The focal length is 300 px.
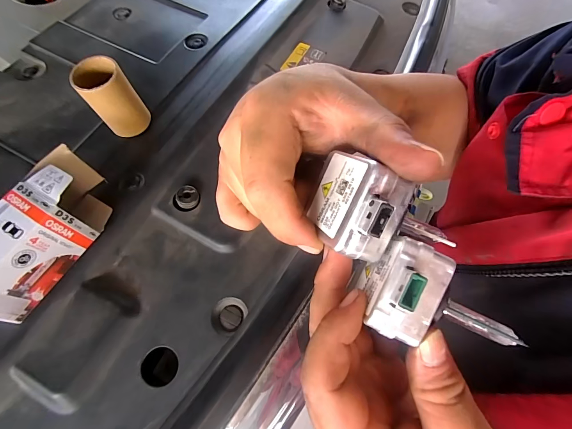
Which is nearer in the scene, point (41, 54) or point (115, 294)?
point (115, 294)

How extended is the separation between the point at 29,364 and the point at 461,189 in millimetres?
386

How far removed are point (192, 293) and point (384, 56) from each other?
0.391 metres

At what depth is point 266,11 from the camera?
0.419 metres

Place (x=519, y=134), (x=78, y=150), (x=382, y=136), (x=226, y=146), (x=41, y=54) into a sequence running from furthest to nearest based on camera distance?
(x=41, y=54) → (x=78, y=150) → (x=519, y=134) → (x=226, y=146) → (x=382, y=136)

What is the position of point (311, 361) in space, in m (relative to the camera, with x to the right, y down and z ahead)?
(0.010, 0.061, 0.126)

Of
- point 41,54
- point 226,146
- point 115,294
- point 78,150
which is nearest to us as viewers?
point 226,146

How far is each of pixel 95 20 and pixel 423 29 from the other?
44.4 centimetres

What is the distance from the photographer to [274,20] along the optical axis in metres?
0.410

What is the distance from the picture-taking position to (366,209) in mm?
122

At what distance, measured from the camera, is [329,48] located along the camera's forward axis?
412 millimetres

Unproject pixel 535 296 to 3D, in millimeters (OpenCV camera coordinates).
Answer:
(167, 55, 204)

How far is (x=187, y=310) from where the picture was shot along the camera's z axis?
0.272 meters

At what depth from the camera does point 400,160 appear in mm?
118

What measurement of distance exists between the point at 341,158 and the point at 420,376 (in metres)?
0.101

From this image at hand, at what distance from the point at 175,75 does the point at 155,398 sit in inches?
13.26

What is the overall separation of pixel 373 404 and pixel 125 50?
449mm

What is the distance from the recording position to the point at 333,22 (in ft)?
1.423

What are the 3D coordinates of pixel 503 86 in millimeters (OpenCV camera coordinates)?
(181, -107, 254)

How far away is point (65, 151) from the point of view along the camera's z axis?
0.844ft

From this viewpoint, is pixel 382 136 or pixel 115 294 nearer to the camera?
pixel 382 136

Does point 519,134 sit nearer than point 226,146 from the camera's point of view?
No

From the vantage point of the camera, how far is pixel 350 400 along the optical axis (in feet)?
0.398
